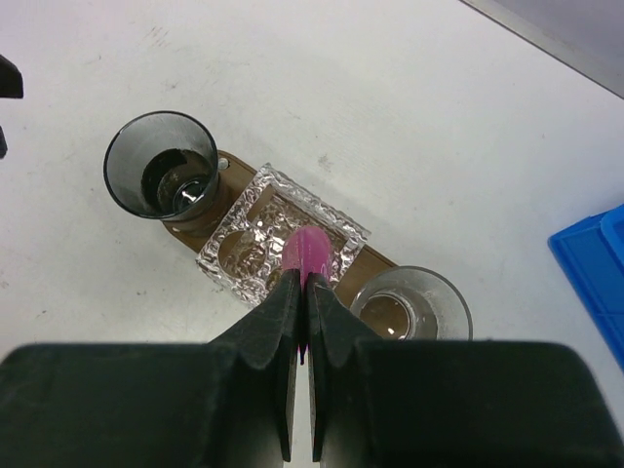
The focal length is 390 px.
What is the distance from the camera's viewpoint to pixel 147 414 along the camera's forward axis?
1.17 inches

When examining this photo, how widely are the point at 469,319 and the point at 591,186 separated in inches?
10.86

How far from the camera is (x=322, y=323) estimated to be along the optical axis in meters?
0.09

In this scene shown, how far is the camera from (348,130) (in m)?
0.42

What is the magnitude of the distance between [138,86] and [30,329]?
28.2 cm

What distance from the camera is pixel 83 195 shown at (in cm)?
40.9

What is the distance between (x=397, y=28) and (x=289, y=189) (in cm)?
27.8

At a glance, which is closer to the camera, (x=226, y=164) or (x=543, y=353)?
(x=543, y=353)

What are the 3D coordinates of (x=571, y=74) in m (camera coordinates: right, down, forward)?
(0.297, -0.180, 0.431)

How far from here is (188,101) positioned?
42.8cm

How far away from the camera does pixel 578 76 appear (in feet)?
1.41

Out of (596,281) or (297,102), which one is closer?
(596,281)

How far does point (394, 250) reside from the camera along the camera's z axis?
0.40m

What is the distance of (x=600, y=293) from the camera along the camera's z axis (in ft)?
1.17

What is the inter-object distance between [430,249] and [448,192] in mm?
65

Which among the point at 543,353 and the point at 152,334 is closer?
the point at 543,353

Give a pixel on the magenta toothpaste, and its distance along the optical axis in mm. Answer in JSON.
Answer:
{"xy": [309, 251], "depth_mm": 137}

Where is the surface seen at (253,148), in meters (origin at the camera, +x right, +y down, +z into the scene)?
(-0.061, -0.091, 0.418)
